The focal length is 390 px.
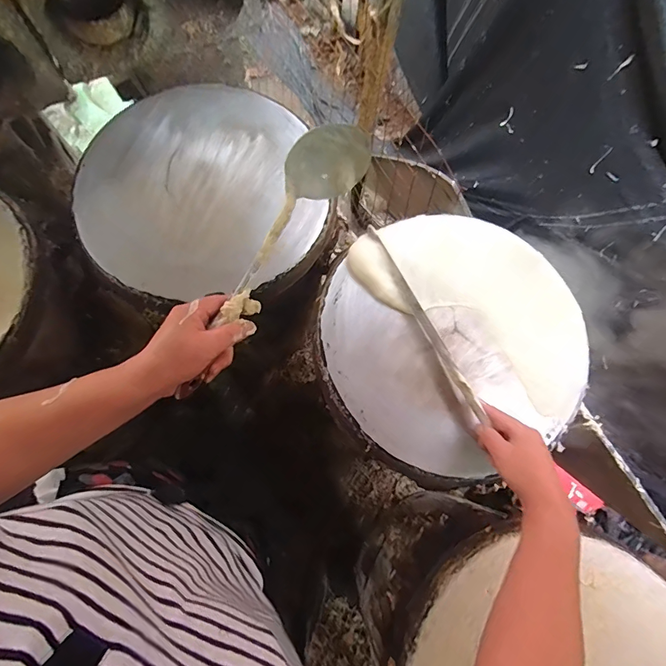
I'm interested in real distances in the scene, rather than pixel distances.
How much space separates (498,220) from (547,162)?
0.739ft

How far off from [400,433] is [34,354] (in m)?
0.51

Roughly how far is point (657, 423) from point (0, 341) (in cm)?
169.3

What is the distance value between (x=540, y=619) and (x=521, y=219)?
1144 mm

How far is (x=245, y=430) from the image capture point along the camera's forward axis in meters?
1.19

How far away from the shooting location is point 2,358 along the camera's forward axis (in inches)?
20.42

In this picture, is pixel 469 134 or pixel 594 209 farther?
pixel 469 134

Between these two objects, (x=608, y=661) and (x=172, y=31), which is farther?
(x=172, y=31)

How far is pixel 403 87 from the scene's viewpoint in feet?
5.52

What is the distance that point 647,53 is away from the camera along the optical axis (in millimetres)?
793

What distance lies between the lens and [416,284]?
1.853 feet

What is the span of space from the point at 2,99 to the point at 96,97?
100.0 centimetres

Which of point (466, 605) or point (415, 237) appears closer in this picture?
point (466, 605)

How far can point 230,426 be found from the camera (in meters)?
1.18

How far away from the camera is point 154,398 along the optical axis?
15.18 inches

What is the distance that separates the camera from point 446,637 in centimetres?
47.2

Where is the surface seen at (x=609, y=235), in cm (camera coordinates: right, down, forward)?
(71.8, -25.5, 102.6)

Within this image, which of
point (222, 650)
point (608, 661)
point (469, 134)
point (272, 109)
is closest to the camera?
point (222, 650)

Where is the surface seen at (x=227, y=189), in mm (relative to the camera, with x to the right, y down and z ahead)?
(-157, -213, 586)

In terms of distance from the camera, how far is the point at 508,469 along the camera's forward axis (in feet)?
1.43

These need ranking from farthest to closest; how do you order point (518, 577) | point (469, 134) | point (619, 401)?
point (619, 401) → point (469, 134) → point (518, 577)

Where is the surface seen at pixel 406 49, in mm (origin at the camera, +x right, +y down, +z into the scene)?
(250, -958, 1335)

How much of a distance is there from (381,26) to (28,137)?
780mm
